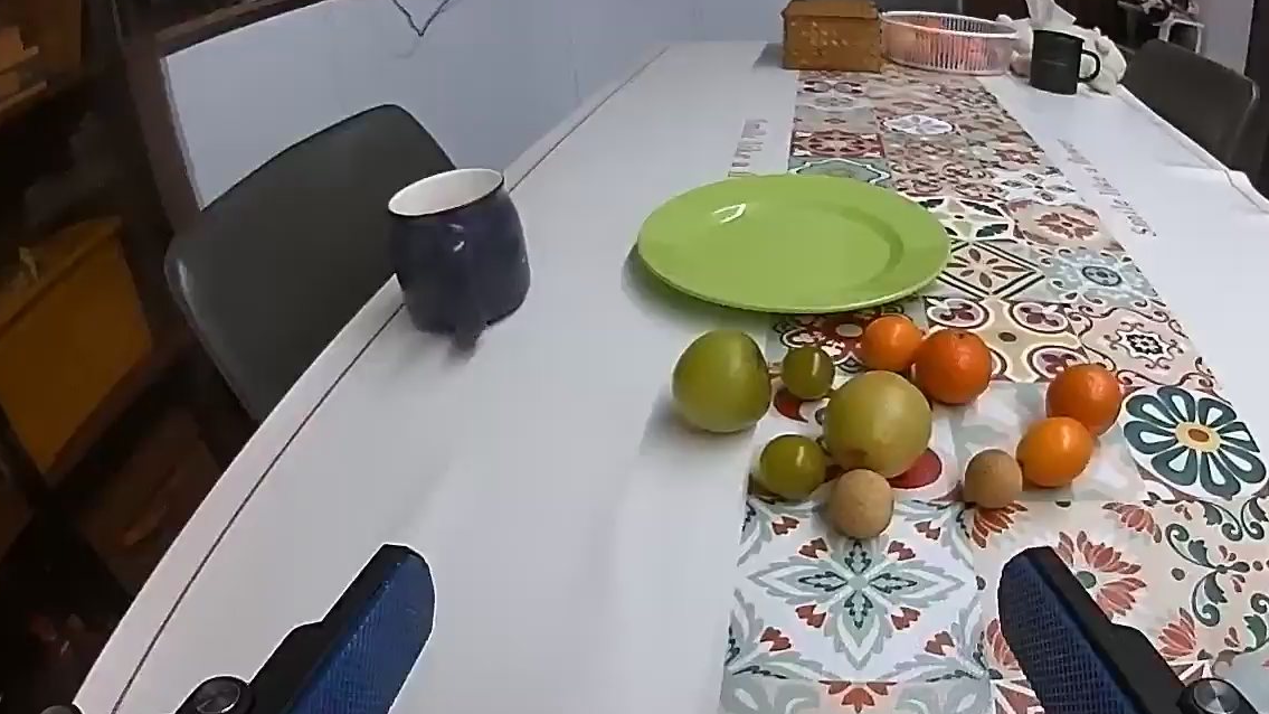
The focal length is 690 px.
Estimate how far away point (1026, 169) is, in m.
0.643
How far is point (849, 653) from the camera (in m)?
0.236
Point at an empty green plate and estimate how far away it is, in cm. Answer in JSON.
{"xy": [794, 243], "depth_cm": 50.0}
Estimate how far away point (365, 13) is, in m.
1.044
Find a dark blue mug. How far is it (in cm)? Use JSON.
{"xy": [458, 249], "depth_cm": 37.9}
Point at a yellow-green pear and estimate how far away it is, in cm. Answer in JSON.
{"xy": [878, 425], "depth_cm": 28.2}
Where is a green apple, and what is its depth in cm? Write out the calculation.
Position in the image: (721, 381)
Opposite edges: (722, 330), (722, 434)
Apparent size = 434 - 330 = 104 px
Actual size ≈ 4.9 cm
Depth = focal length × actual size / apparent size = 690 × 4.9 / 104 = 32.5 cm
